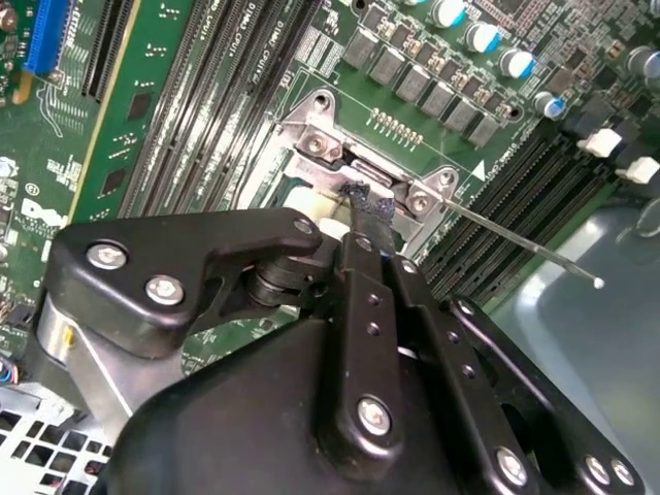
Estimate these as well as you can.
Operator: For this image, determine the depth of the surface at 100,23. A rough figure will do.
Robot: Approximately 12cm.
Operator: Figure out whether the surface at 527,394 or the surface at 619,81 is nearer the camera.
Robot: The surface at 527,394.
Operator: distance camera the surface at 99,252
A rough figure will do.
Robot: Approximately 7cm.
Operator: Compare the depth of the surface at 624,199 and the surface at 292,357. Which is farther?
Robot: The surface at 624,199.
